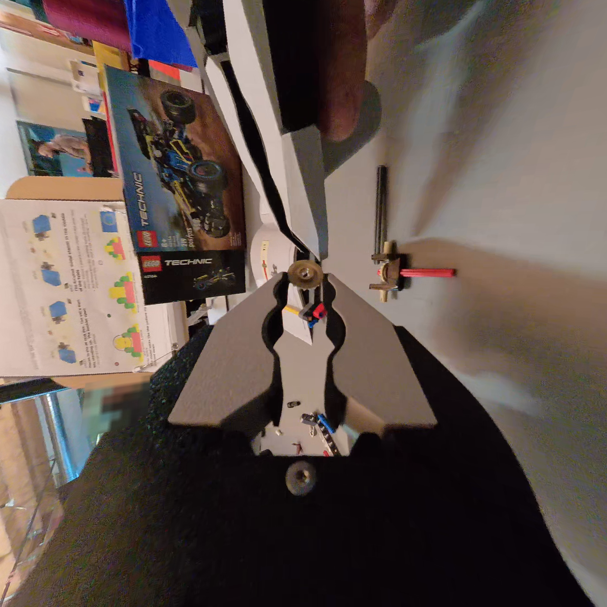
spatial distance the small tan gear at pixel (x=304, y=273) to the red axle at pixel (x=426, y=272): 7.1cm
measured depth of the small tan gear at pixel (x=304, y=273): 14.4cm
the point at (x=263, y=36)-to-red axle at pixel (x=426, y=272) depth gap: 7.4cm
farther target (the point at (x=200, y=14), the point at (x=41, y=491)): the point at (x=41, y=491)
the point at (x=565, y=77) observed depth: 9.7cm
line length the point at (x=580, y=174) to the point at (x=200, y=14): 16.1cm
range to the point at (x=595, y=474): 10.5cm
